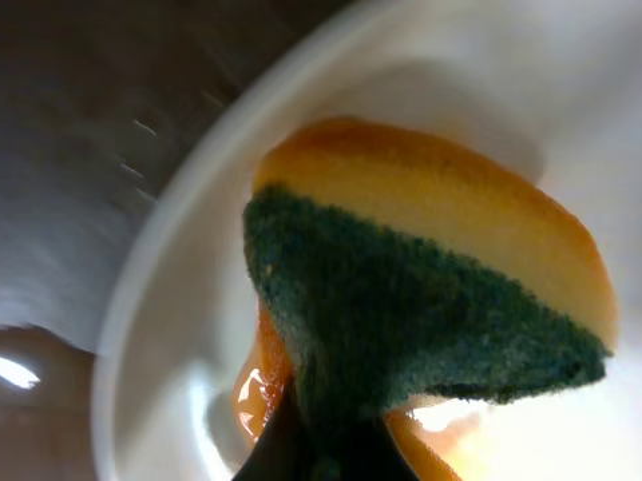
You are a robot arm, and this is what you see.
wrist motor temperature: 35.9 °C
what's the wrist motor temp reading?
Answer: 35.9 °C
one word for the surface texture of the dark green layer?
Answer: Rough
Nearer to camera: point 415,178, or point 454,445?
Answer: Point 415,178
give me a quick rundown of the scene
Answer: Close-up of a yellow-orange sponge with a dark green scouring side, over a white plate. Something dark, probably part of the gripper, is at the bottom edge. The background on the left is dark and blurry, with a few bright reflections.
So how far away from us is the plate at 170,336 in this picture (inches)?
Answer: 3.6in
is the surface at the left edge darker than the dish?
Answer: Yes, the surface on the left is much darker than the white dish.
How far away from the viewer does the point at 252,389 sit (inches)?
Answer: 3.9in
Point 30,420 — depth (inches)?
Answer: 4.0in
